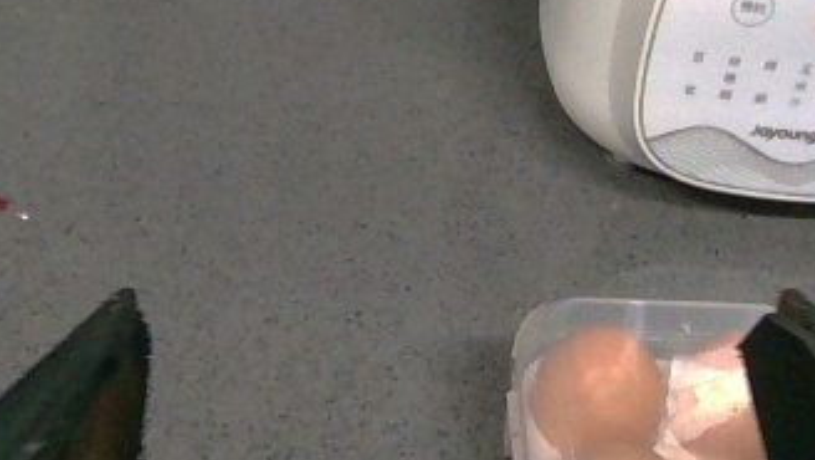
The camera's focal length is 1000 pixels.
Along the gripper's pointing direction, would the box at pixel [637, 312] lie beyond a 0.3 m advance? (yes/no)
no

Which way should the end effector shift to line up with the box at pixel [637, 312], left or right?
right

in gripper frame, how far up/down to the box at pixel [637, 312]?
down 0.144 m

